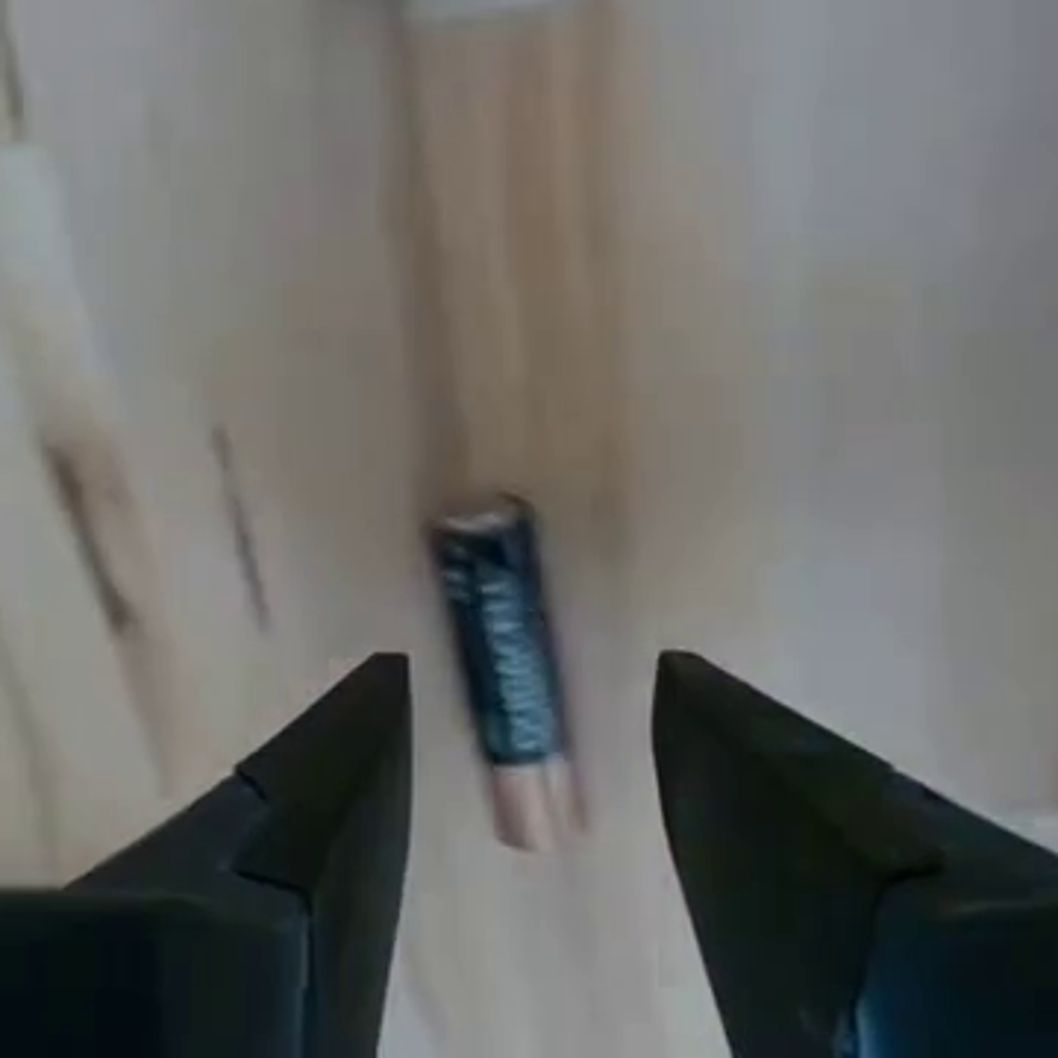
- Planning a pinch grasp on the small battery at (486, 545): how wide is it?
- 1.2 cm.
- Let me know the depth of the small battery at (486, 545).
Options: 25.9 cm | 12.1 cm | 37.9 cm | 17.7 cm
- 12.1 cm
